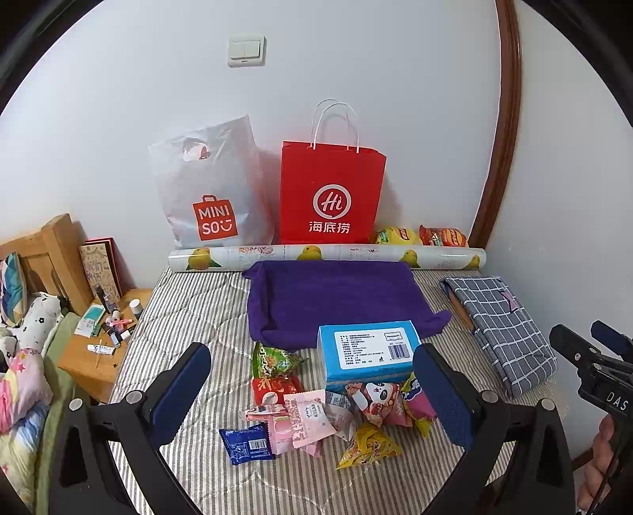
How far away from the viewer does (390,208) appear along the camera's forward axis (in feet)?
2.213

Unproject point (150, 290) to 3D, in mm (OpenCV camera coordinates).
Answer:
(-555, 53, 704)

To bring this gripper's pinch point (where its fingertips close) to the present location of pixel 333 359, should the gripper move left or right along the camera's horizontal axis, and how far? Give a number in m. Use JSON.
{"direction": "right", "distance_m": 0.029}

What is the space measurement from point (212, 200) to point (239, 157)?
105 millimetres

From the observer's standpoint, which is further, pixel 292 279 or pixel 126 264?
pixel 126 264

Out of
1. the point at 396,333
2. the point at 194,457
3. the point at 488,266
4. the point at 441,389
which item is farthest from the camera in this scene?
the point at 488,266

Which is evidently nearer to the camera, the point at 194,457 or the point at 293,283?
the point at 194,457

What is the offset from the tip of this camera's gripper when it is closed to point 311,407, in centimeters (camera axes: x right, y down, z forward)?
(-0.1, 12.4, 13.3)

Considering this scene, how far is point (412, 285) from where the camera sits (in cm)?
50.6

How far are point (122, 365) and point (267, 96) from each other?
637 mm

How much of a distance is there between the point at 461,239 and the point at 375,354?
57.7 cm

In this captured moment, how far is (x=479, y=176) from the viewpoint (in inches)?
24.73

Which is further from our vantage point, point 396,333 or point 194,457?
point 396,333

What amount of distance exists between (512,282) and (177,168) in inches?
38.57

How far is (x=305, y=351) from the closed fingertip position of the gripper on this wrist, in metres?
0.274

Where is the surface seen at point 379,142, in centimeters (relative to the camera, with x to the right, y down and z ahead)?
(17.7, -34.9, 55.5)

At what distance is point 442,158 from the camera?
0.590 metres

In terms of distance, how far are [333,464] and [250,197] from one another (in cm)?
48.5

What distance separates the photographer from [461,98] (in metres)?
0.469

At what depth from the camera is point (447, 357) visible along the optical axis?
38.6 centimetres

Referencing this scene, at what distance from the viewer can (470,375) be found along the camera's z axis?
35.1cm

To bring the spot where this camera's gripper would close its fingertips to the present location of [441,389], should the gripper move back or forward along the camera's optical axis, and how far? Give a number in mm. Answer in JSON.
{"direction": "back", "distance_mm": 53}

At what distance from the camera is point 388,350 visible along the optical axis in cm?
32.7

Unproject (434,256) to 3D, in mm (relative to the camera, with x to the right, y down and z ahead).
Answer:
(321, -49, 581)

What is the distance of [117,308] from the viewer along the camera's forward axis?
0.585m

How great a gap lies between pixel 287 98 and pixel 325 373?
0.577m

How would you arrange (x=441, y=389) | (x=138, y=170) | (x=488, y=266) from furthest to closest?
1. (x=488, y=266)
2. (x=138, y=170)
3. (x=441, y=389)
